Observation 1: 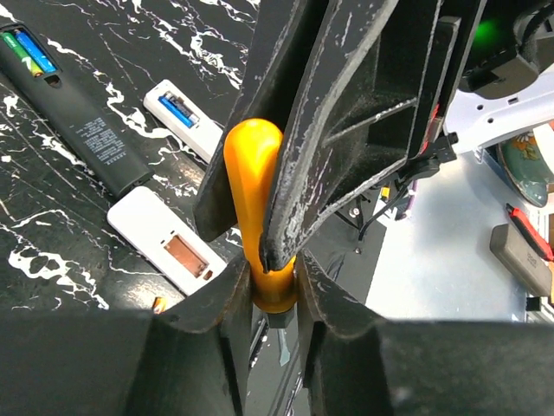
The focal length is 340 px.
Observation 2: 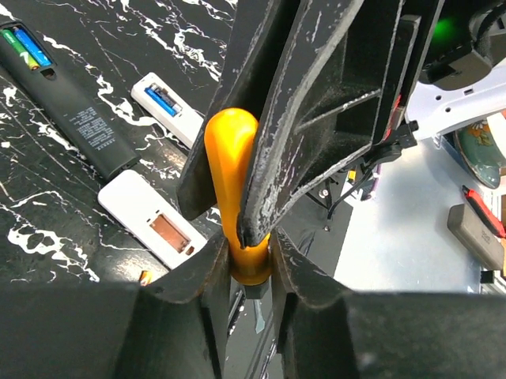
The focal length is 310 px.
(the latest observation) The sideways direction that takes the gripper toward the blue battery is left.
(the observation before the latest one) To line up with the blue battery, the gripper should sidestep left.
